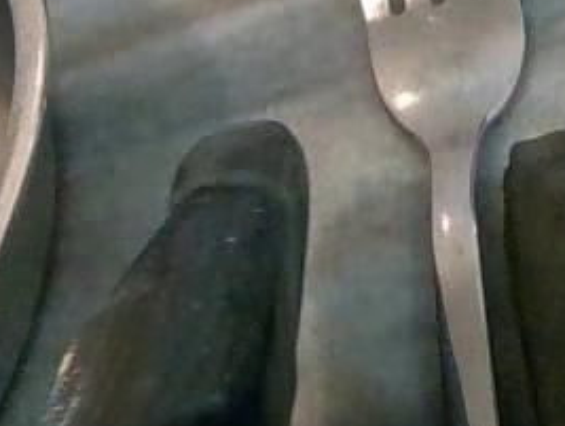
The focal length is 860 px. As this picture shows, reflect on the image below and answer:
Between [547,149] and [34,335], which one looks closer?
[547,149]

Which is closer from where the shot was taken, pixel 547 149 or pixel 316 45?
pixel 547 149

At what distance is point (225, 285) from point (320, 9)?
72mm

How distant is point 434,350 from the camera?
0.096 m

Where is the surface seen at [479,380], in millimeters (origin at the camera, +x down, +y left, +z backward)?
(18, -22, -95)

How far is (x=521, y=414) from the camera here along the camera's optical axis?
9.0 centimetres

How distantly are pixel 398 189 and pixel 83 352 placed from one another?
53mm

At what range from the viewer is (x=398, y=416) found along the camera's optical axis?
9.3 cm

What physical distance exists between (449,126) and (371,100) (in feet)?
0.044

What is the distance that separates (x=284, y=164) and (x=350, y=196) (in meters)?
0.013

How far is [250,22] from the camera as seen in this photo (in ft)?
0.455

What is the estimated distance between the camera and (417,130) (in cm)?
11.5

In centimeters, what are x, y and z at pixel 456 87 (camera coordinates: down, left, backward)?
(-1.7, -2.4, -11.6)

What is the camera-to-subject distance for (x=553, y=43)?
0.112 metres

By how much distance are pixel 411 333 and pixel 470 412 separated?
0.011 m

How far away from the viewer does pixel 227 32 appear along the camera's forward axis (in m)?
0.140

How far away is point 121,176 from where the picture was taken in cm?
13.1

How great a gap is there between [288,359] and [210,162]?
0.095ft

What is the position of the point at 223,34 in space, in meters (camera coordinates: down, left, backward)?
(-0.029, 0.010, -0.140)

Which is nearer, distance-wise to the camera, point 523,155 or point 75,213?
point 523,155

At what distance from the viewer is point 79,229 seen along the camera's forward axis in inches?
5.05
